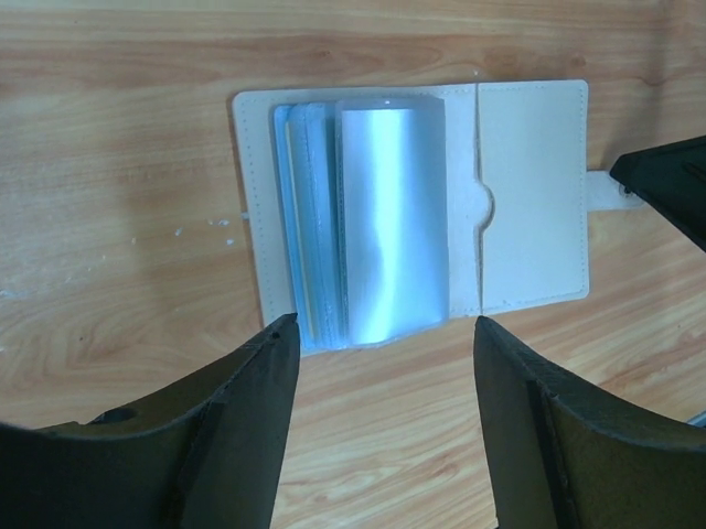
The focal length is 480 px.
The vector from the point at column 673, row 302 to the card holder located at column 532, row 198 has a length of 16.1 cm.
The distance from the camera to the card holder located at column 532, row 198 is 22.7 cm.
From the viewpoint of this photo, the point at column 553, row 357 is 26.7 cm away.
